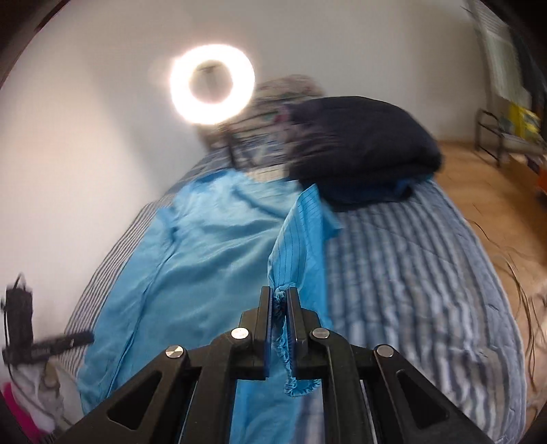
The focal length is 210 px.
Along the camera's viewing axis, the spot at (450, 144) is 1279 mm out.
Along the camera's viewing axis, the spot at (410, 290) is 238 mm out.
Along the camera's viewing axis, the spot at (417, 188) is 397 mm out.
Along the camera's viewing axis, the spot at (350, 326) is 241 mm out.
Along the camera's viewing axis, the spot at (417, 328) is 198 mm out.
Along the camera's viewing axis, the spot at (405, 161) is 317 mm out.
